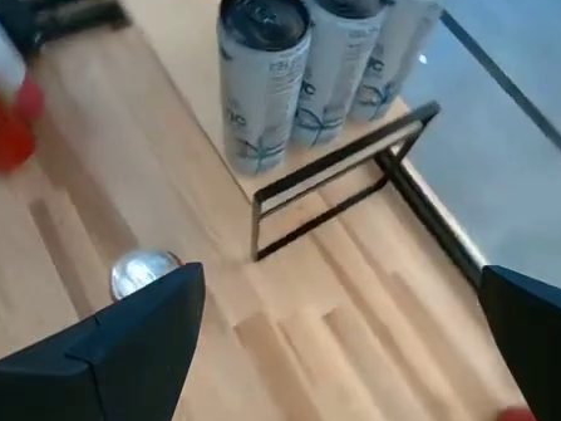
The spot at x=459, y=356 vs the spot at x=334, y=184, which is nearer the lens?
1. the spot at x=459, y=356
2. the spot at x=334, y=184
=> 1. the spot at x=459, y=356
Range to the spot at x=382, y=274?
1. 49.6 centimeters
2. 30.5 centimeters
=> 1. 49.6 centimeters
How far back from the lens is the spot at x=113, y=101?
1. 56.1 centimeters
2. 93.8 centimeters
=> 1. 56.1 centimeters
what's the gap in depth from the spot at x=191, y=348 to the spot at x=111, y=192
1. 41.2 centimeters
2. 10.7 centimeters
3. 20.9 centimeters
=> 1. 41.2 centimeters
